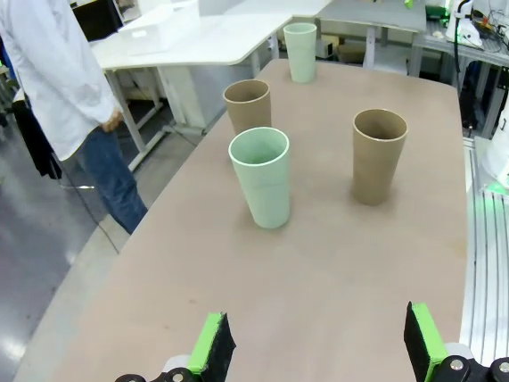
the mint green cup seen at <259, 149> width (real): 7.4cm
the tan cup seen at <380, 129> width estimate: 7.2cm
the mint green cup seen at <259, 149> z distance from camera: 50.8cm
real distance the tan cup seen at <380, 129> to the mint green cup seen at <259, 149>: 20.7cm
